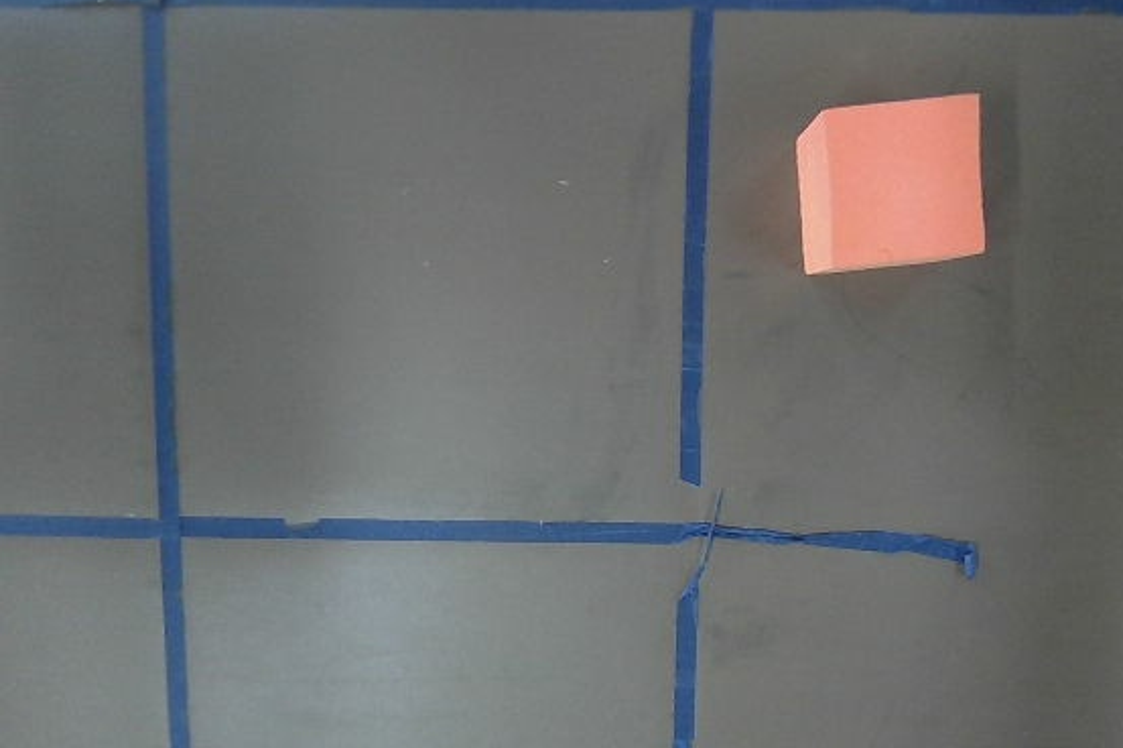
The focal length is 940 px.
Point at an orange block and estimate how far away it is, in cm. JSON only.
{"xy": [890, 194], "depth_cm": 36.4}
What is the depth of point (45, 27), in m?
0.41
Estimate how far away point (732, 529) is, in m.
0.44
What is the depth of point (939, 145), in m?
0.36
